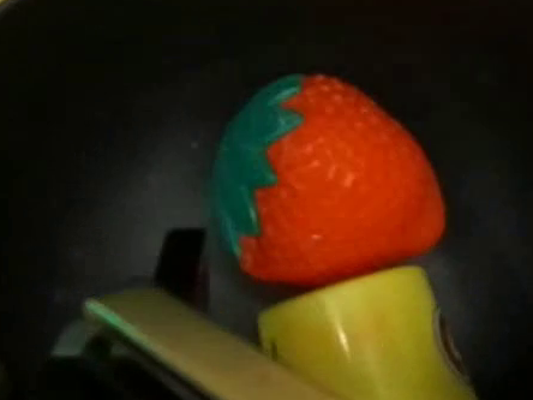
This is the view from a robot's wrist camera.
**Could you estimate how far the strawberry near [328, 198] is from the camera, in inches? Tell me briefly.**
The depth of the strawberry near [328, 198] is 6.9 inches.

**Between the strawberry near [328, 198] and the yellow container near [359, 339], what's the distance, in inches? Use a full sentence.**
Taking depth into account, the strawberry near [328, 198] and the yellow container near [359, 339] are 1.1 inches apart.

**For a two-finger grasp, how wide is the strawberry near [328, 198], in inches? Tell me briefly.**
The strawberry near [328, 198] is approximately 1.8 inches in width.

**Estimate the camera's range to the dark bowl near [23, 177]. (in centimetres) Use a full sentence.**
In this image, the depth of the dark bowl near [23, 177] is roughly 17.9 centimetres.

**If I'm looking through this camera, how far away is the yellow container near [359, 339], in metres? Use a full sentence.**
The yellow container near [359, 339] appears at a camera distance of 0.170 metres.

